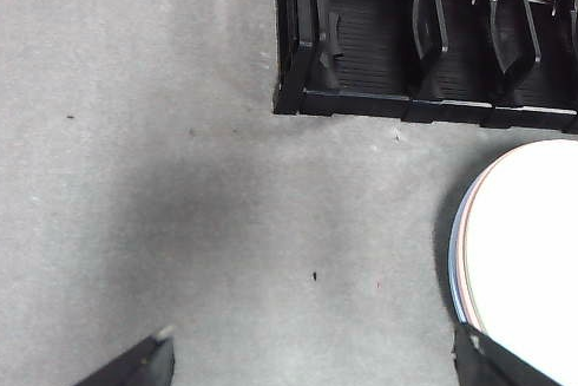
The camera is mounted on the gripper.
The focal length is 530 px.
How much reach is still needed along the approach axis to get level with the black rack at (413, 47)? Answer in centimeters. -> 30.2
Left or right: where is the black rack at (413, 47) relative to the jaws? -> right
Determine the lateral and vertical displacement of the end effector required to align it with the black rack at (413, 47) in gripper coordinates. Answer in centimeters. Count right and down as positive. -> (7.0, -4.7)
